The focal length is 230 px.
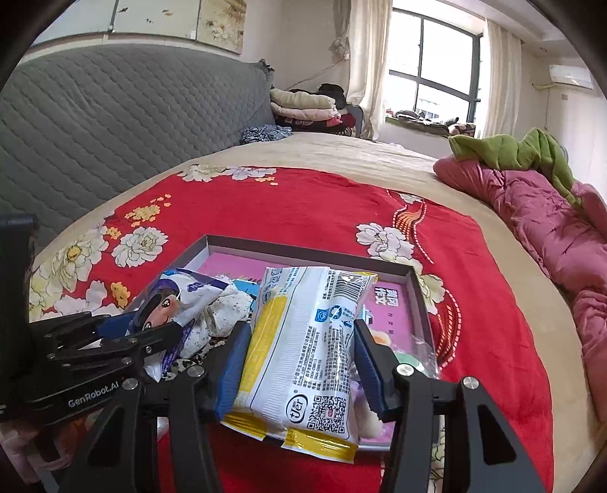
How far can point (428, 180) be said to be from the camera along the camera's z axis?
2.575 ft

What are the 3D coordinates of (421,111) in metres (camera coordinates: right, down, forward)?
(1.712, -2.200, 2.457)

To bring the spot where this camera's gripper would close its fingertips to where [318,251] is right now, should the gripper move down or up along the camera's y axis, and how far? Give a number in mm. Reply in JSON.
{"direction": "up", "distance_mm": 55}

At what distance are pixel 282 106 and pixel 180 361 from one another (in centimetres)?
187.3

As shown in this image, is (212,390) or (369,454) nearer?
(212,390)

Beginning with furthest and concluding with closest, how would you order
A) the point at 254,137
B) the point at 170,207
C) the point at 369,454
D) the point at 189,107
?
the point at 254,137 > the point at 189,107 > the point at 170,207 > the point at 369,454

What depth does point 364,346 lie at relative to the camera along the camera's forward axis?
95 mm

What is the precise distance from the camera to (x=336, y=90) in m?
2.013

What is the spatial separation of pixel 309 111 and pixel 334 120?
21.4cm

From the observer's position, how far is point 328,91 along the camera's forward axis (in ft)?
6.615

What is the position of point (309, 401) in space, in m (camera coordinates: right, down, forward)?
(0.003, 0.055, 0.083)

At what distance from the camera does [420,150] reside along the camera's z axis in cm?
223.2

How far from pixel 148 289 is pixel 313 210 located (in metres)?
0.323

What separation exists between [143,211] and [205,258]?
245 millimetres

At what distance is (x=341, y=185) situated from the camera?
1.782 ft

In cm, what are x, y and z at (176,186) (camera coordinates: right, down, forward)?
(-31.8, -20.3, 51.2)

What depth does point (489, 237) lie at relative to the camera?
1.500ft

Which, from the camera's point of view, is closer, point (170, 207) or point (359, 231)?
point (359, 231)

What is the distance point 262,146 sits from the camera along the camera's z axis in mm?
973

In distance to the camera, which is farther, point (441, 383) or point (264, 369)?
point (264, 369)

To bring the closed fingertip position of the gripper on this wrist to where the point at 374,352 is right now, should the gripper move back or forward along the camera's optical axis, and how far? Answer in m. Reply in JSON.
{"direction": "back", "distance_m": 0.041}

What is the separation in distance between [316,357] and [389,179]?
2.428ft

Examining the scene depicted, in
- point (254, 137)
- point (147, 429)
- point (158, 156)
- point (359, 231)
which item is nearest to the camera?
point (147, 429)

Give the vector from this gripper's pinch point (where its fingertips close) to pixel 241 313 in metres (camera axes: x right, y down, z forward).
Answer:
(-0.054, 0.006, 0.069)

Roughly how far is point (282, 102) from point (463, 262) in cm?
174.0

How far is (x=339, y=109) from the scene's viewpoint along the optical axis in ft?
6.262

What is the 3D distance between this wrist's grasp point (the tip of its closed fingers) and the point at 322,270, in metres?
0.037
